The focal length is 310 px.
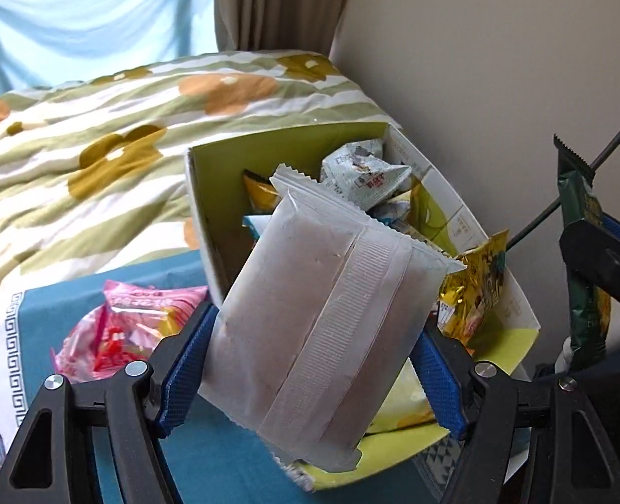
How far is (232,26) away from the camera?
0.974 metres

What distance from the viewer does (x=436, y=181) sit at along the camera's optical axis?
0.309m

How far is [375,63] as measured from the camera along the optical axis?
1.004 m

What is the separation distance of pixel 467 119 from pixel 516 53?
264mm

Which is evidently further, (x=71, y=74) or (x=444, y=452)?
(x=71, y=74)

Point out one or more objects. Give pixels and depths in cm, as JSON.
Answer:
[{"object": "yellow-green box", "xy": [391, 452], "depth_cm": 16.8}, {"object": "white pack", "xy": [323, 316], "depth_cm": 9.1}]

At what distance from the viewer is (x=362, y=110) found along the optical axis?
874mm

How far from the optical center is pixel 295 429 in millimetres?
89

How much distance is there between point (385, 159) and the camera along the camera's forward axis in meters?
0.366

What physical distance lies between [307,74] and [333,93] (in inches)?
6.01

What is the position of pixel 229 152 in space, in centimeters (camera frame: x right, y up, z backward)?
(-8.1, 9.9, -29.3)

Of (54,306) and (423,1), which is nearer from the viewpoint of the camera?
(54,306)

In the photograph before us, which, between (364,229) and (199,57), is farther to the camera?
(199,57)

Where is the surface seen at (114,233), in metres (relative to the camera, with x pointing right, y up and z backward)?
(-0.379, 0.028, -0.514)

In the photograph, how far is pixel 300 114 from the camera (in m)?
0.825

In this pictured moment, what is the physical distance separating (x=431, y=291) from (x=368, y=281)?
25mm

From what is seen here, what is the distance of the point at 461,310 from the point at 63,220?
73.4 cm

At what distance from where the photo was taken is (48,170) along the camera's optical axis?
56.8 cm
